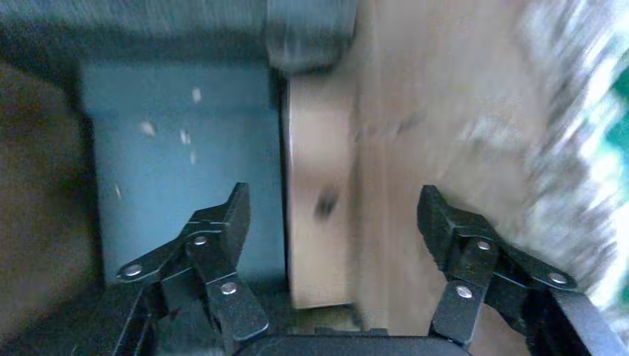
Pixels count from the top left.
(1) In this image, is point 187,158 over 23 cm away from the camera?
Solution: Yes.
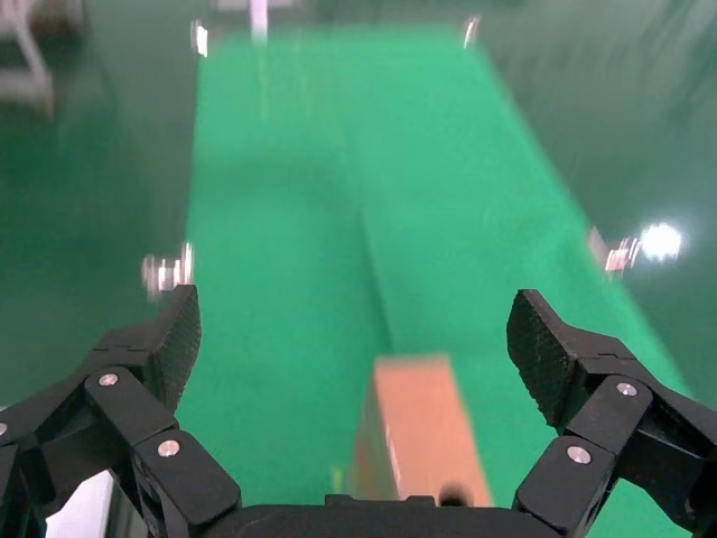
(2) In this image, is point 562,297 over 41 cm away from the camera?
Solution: Yes.
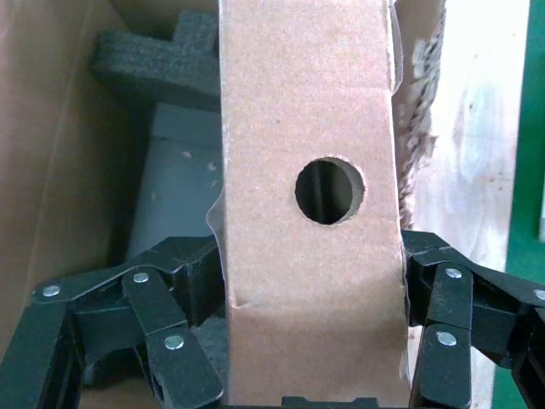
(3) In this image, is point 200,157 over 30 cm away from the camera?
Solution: Yes.
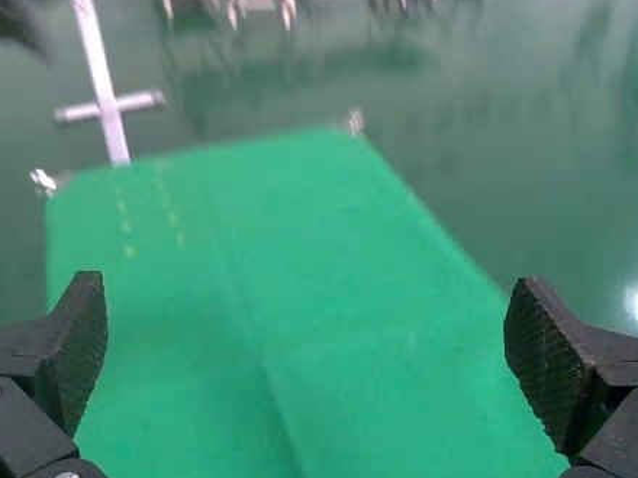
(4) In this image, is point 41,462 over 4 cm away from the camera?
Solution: Yes.
